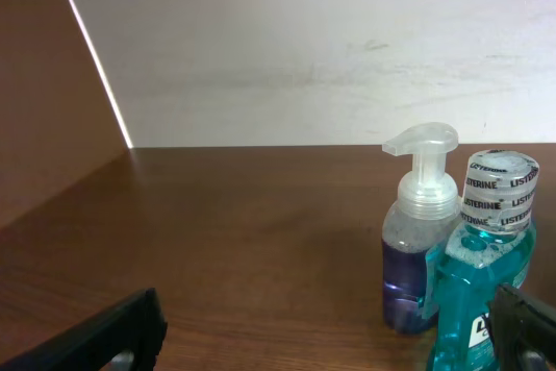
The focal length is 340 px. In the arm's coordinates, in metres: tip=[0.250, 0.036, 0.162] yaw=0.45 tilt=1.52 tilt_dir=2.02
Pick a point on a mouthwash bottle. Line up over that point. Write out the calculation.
Mouthwash bottle: at (484, 260)
Spot straight below the gripper: below the picture
Gap right in the picture ≈ 0.073 m
Gap up in the picture ≈ 0.058 m
Picture right, in the arm's axes = (cos(yaw), sin(yaw)) = (cos(0.45), sin(0.45)) = (0.900, 0.435)
Picture up, in the arm's axes = (-sin(yaw), cos(yaw)) = (-0.435, 0.900)
Move = gap right × picture right + gap up × picture up = 0.073 × (0.900, 0.435) + 0.058 × (-0.435, 0.900) = (0.040, 0.084) m
Goal = tip + move = (0.250, 0.036) + (0.040, 0.084) = (0.290, 0.120) m
Distance to move = √(0.040² + 0.084²) = 0.093 m
Already lined up (within 0.02 m)? 0.093 ≥ 0.02, so no
